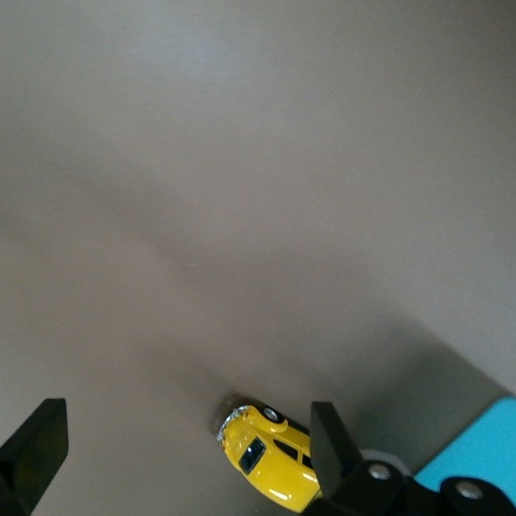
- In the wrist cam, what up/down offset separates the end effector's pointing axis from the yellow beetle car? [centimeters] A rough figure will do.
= down: 8
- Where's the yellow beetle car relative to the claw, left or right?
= right
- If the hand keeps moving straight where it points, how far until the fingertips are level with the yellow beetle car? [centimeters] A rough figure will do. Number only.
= 9
